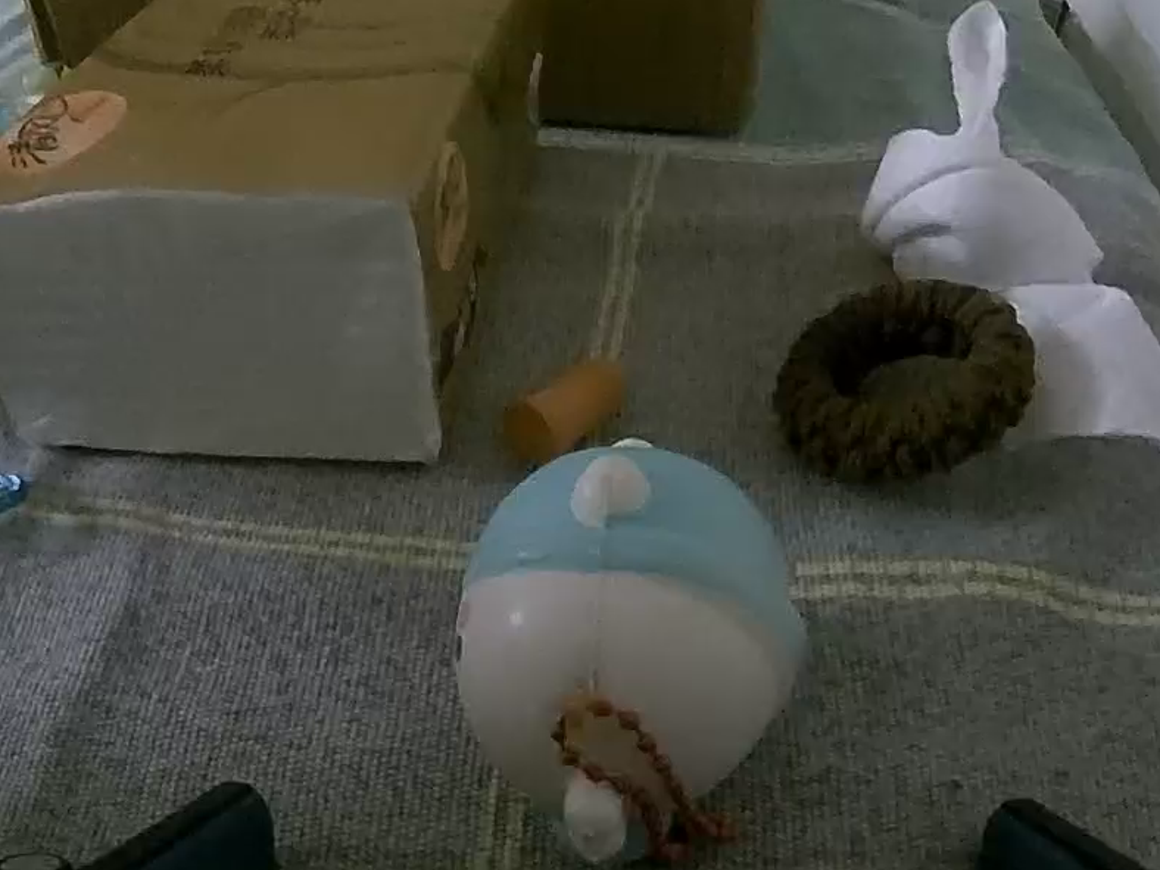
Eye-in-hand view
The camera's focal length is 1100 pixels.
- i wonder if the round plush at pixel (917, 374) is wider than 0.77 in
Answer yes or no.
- Yes
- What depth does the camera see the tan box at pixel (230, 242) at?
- Roughly 6.5 in
